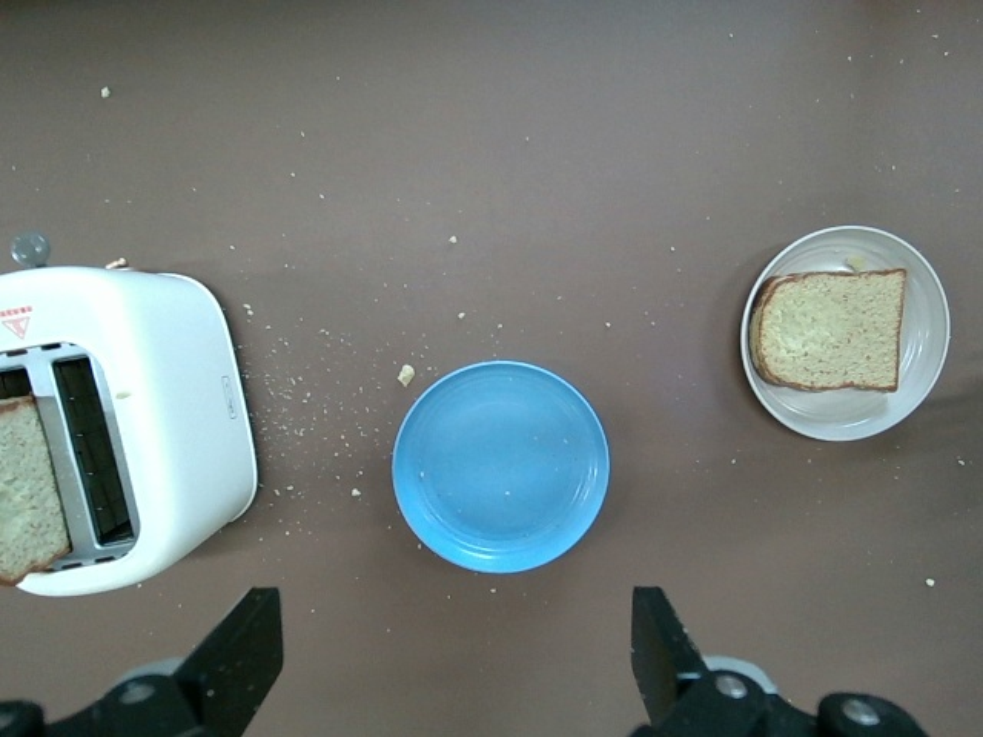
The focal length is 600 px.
Q: Turn this photo upside down. Is the white toaster then to the left or right of the gripper?
A: right
Q: Say the white toaster is blown rightward. Does it drift toward the edge or the middle of the image?
A: the middle
